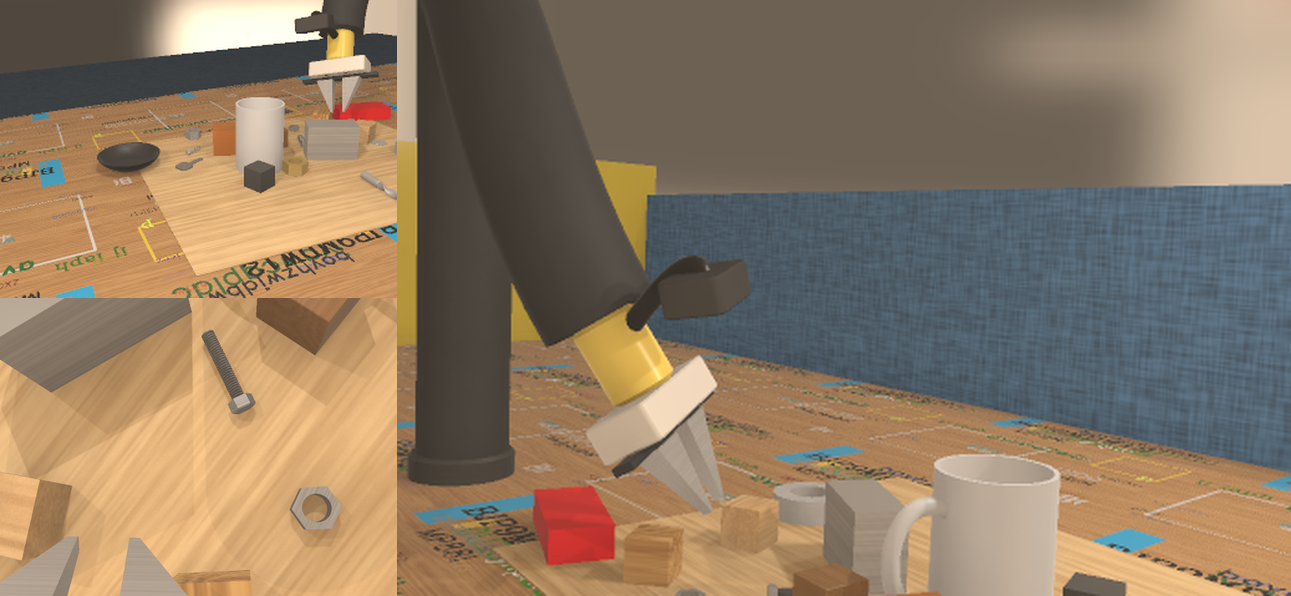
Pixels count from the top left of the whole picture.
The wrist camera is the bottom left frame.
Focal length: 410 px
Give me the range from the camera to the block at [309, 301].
15.2 centimeters

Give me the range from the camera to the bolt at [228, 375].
17.5 centimeters

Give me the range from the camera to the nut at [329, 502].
16.3 centimeters

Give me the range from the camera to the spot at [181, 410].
18.2 centimeters

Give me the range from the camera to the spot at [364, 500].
16.8 centimeters

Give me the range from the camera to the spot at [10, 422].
19.1 centimeters

